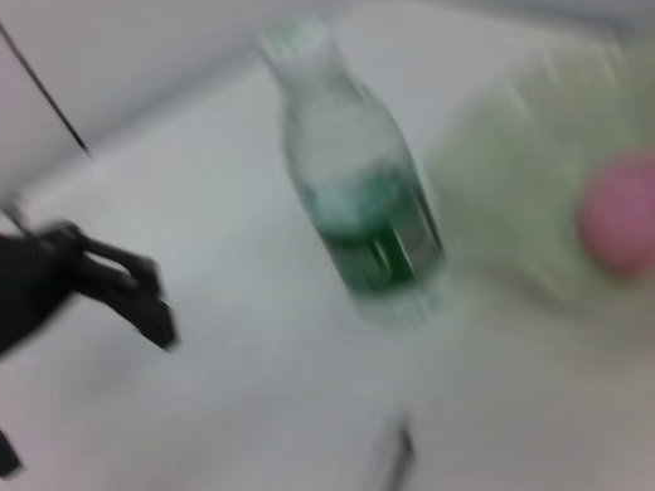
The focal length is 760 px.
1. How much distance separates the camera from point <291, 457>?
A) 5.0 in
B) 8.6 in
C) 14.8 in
C) 14.8 in
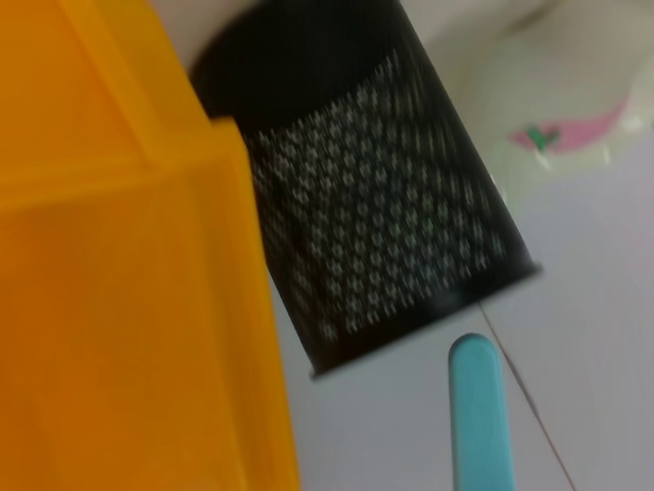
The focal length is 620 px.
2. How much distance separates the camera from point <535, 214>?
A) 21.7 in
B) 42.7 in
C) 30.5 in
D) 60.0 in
A) 21.7 in
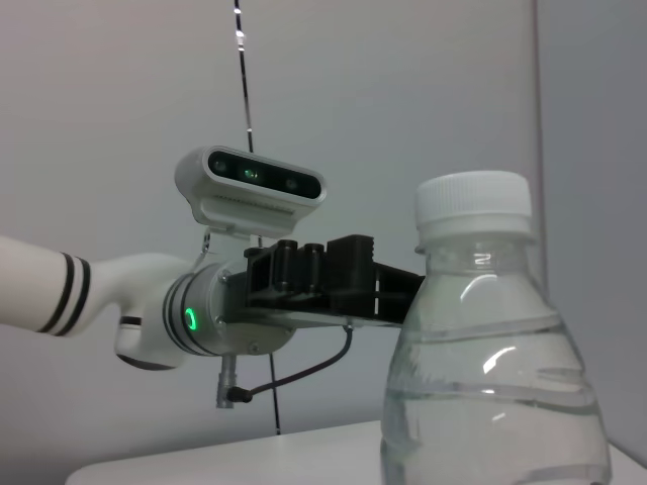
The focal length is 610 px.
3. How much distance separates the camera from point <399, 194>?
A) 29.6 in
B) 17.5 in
A) 29.6 in
